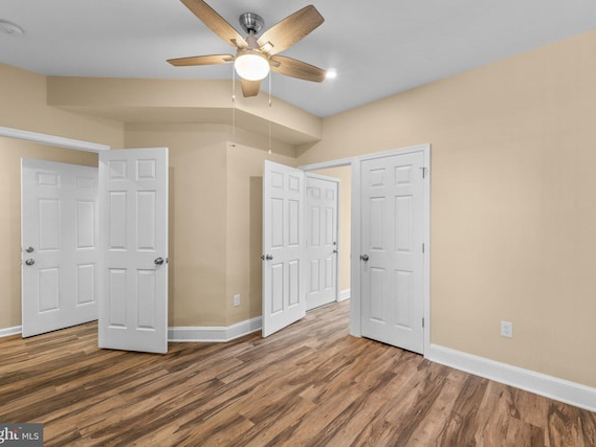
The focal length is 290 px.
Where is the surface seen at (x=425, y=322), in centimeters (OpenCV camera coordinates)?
(124, 96, 281)

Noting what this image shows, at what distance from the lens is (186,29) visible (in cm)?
211

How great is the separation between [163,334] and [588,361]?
3.50m

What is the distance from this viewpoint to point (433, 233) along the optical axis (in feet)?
9.16

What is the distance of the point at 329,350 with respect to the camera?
301 centimetres

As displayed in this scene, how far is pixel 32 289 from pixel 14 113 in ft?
6.57

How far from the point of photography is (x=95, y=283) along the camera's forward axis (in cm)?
395

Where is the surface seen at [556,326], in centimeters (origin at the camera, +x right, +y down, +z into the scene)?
(193, 76, 214)

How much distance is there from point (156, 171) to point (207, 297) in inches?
56.8

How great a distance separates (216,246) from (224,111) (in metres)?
1.43

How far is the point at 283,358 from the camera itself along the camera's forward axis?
2825mm

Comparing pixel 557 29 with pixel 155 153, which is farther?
pixel 155 153

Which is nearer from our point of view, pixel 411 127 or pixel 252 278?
pixel 411 127

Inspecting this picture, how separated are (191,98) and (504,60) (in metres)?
2.78

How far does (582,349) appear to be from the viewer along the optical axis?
79.7 inches

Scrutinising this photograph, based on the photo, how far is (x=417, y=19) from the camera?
1945 mm

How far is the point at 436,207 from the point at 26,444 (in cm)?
342

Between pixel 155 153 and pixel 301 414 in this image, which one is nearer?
pixel 301 414

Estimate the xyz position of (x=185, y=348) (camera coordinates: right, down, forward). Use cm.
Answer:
(-116, 129, 307)

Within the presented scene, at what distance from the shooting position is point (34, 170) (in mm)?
3486

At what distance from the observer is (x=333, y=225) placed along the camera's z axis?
15.6 ft
